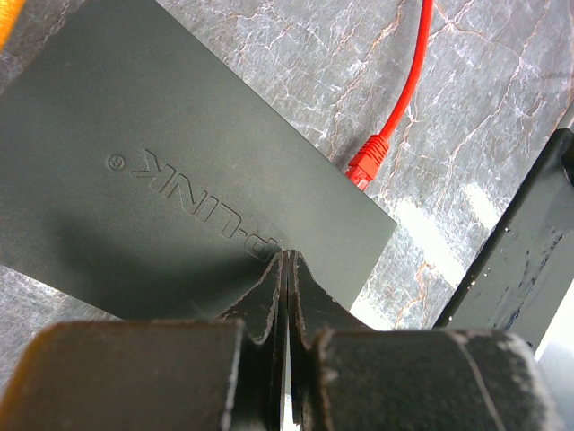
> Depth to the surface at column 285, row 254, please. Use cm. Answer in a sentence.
The depth is 14.4 centimeters.
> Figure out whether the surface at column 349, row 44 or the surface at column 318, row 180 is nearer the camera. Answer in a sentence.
The surface at column 318, row 180 is closest.
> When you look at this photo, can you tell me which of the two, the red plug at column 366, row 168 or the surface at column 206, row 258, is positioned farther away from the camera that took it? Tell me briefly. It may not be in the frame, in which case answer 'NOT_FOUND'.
The red plug at column 366, row 168, I'd say.
